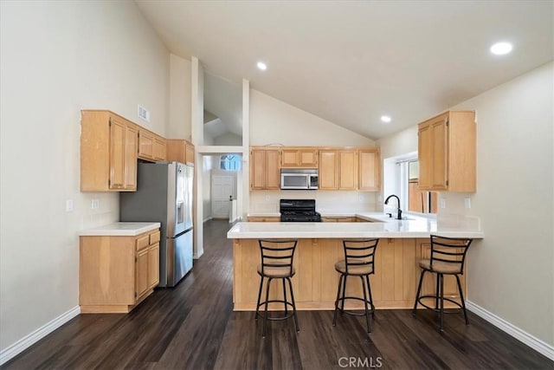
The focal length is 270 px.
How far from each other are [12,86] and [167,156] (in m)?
2.52

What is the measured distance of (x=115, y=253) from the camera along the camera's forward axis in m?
3.01

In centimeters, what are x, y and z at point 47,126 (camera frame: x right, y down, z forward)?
(-224, -57, 258)

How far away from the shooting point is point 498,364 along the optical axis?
83.7 inches

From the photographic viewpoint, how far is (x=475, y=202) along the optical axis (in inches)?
118

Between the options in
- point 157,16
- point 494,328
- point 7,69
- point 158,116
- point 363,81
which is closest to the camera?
point 7,69

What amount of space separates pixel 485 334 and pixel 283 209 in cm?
364

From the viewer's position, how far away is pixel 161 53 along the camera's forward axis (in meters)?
5.09

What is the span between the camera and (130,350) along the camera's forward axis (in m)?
2.31

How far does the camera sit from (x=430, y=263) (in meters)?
2.80

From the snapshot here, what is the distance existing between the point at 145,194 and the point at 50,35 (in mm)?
2010

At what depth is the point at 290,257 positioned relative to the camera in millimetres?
2717

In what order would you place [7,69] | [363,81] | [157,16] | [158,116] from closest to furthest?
1. [7,69]
2. [363,81]
3. [157,16]
4. [158,116]

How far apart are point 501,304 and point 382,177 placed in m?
2.96

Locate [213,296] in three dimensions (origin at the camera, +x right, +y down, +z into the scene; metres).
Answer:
(-0.83, 1.46, 3.46)

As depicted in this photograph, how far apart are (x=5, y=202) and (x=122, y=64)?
2540 mm

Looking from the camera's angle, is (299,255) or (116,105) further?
(116,105)

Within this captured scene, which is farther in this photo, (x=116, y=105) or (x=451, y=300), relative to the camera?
(x=116, y=105)

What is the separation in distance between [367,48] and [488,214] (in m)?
2.19

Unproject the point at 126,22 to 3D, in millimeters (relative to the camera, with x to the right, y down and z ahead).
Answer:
(-2238, -2412, 3953)

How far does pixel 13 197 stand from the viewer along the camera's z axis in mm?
2256

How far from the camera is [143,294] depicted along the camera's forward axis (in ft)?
10.8
